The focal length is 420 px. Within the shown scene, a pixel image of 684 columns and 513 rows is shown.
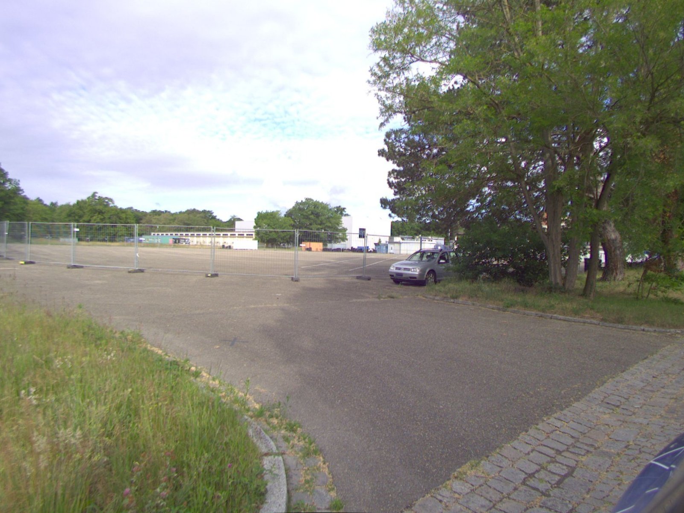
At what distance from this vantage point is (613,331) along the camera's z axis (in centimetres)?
867

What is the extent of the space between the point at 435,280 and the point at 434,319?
811 centimetres

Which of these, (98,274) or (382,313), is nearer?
(382,313)

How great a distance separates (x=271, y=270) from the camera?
71.5 ft

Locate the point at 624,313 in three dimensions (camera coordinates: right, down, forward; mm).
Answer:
(6429, 1263, 10013)

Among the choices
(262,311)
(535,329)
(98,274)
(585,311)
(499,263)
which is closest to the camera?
(535,329)

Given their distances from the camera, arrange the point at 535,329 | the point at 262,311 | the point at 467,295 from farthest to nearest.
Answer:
the point at 467,295 → the point at 262,311 → the point at 535,329

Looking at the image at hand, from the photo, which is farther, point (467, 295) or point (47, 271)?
point (47, 271)

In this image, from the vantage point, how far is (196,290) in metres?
12.4

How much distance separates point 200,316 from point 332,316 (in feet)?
8.64

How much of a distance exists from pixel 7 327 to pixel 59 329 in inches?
22.2

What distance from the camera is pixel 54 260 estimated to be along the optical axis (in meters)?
23.3

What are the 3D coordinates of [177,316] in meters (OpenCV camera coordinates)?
(-3.21, 1.12, 8.16)

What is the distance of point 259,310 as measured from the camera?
9190 mm

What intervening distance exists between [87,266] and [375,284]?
13681 mm

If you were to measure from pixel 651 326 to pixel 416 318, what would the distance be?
5.05 m

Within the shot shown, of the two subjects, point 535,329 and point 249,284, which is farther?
point 249,284

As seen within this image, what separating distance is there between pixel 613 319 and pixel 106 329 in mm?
10357

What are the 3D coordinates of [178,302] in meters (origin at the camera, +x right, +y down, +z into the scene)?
(-3.90, 1.04, 9.93)

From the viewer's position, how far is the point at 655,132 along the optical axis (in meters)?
9.15

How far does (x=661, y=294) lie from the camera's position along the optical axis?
13317mm

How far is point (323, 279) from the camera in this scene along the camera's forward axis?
57.0 feet

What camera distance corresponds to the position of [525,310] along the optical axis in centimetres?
1093
